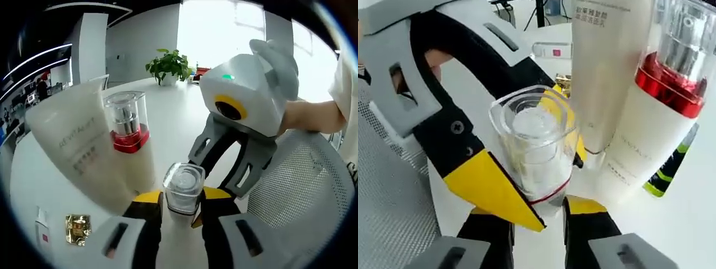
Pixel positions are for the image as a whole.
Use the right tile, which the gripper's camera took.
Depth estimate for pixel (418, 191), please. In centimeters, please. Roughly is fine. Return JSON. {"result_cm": 17}
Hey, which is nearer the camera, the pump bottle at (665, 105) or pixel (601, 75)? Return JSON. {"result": "pump bottle at (665, 105)"}
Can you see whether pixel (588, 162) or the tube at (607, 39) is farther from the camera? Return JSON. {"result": "pixel (588, 162)"}
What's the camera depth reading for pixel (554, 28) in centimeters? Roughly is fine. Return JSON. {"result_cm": 48}
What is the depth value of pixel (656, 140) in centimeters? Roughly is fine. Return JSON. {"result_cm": 7}
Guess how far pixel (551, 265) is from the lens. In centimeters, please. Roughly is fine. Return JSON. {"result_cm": 12}
